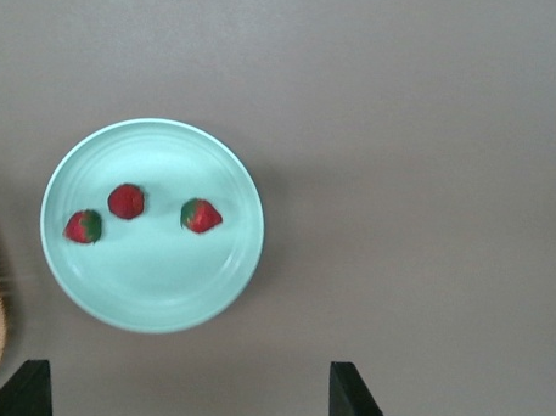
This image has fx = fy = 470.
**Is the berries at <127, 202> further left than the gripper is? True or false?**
true

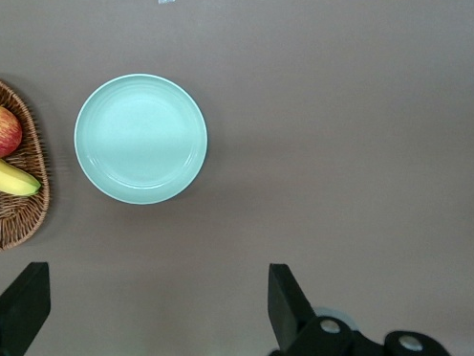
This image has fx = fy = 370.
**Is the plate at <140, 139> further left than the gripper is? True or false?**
true

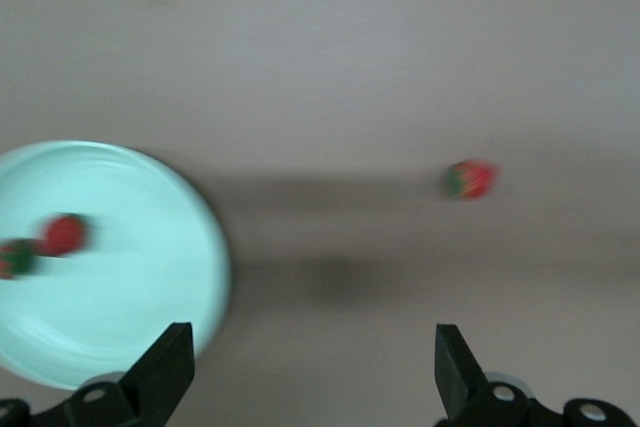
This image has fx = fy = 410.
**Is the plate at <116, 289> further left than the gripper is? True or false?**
true

